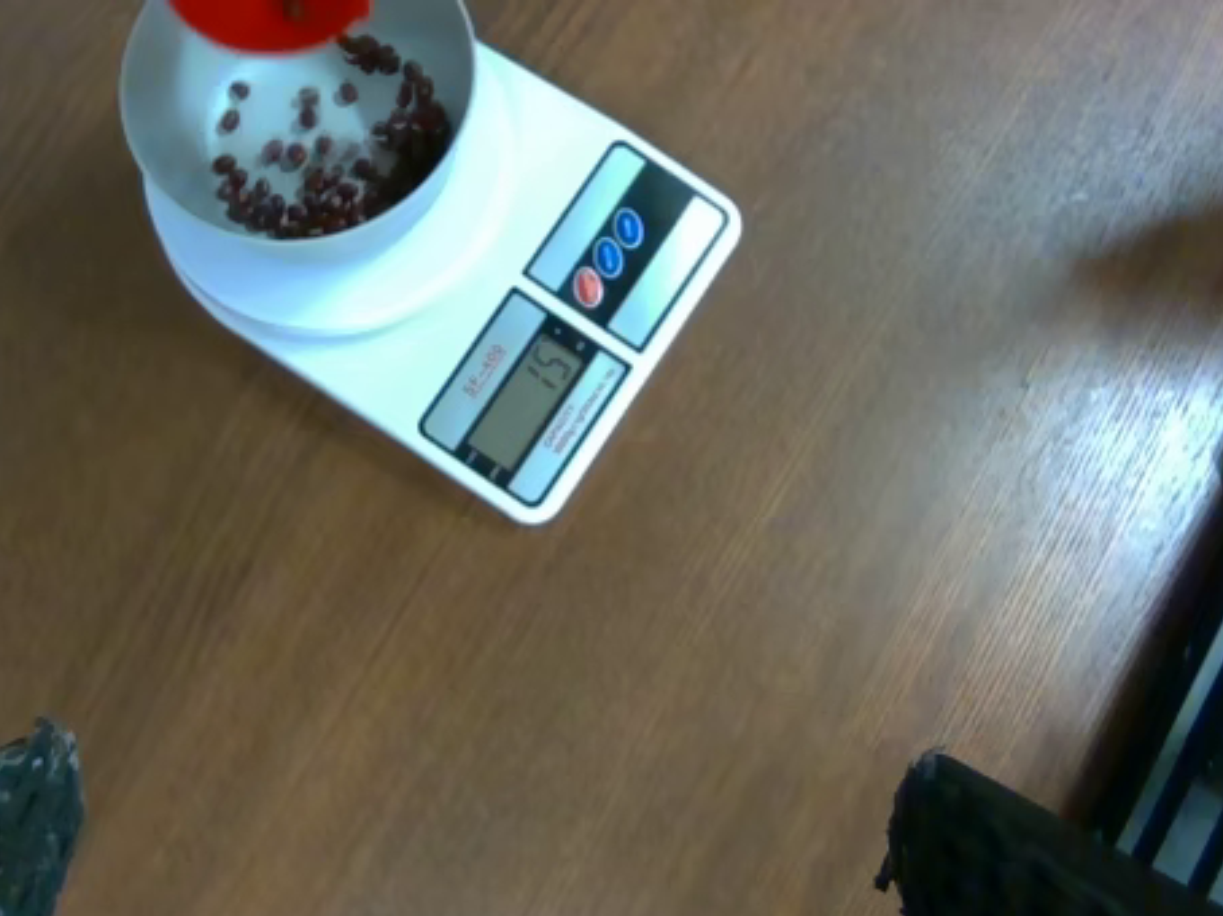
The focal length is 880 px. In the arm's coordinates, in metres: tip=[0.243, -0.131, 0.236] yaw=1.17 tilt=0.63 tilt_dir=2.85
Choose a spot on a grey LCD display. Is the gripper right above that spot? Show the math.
Grey LCD display: at (542, 378)
Where the gripper would land: (546, 681)
Gap right in the picture ≈ -0.001 m
Gap up in the picture ≈ 0.115 m
Picture right, in the arm's axes = (cos(yaw), sin(yaw)) = (cos(1.17), sin(1.17)) = (0.390, 0.921)
Picture up, in the arm's axes = (-sin(yaw), cos(yaw)) = (-0.921, 0.390)
Move = gap right × picture right + gap up × picture up = -0.001 × (0.390, 0.921) + 0.115 × (-0.921, 0.390) = (-0.106, 0.044) m
Target = tip + move = (0.243, -0.131) + (-0.106, 0.044) = (0.137, -0.087) m
Length of the move = √((-0.106)² + 0.044²) = 0.115 m
Lined up (within 0.02 m)? 0.115 ≥ 0.02, so no
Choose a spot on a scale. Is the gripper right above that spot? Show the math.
Scale: at (483, 335)
Where the gripper would land: (546, 681)
Gap right in the picture ≈ -0.024 m
Gap up in the picture ≈ 0.131 m
Picture right, in the arm's axes = (cos(yaw), sin(yaw)) = (cos(1.17), sin(1.17)) = (0.390, 0.921)
Picture up, in the arm's axes = (-sin(yaw), cos(yaw)) = (-0.921, 0.390)
Move = gap right × picture right + gap up × picture up = -0.024 × (0.390, 0.921) + 0.131 × (-0.921, 0.390) = (-0.130, 0.029) m
Target = tip + move = (0.243, -0.131) + (-0.130, 0.029) = (0.113, -0.102) m
Length of the move = √((-0.130)² + 0.029²) = 0.133 m
Lined up (within 0.02 m)? 0.133 ≥ 0.02, so no
